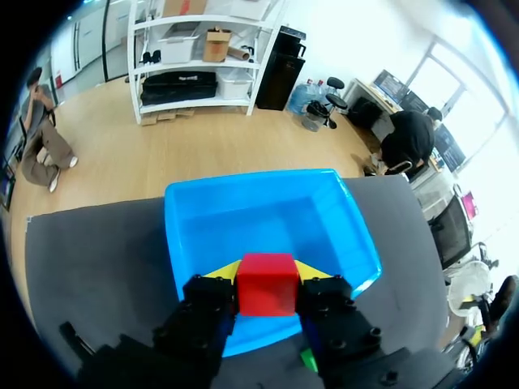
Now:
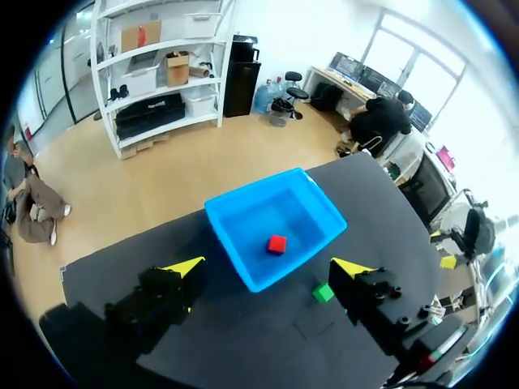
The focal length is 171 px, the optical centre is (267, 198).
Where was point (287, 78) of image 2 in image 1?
[329, 83]
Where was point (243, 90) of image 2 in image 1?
[281, 84]
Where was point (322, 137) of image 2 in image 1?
[352, 152]
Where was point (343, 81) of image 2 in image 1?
[384, 100]
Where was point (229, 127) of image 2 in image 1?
[259, 118]
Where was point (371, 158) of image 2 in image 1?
[408, 185]
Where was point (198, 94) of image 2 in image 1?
[233, 77]
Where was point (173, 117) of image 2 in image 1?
[202, 94]
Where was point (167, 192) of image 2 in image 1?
[175, 169]
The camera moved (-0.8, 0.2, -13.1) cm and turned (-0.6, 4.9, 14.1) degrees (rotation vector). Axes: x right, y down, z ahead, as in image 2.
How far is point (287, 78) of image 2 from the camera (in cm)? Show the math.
Same point in image 1: (329, 83)
Lens distortion: too large to triangulate
Depth by eye ≈ 175.3 cm
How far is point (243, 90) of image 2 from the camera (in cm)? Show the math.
Same point in image 1: (281, 84)
Lens distortion: too large to triangulate
Depth by eye ≈ 155.9 cm
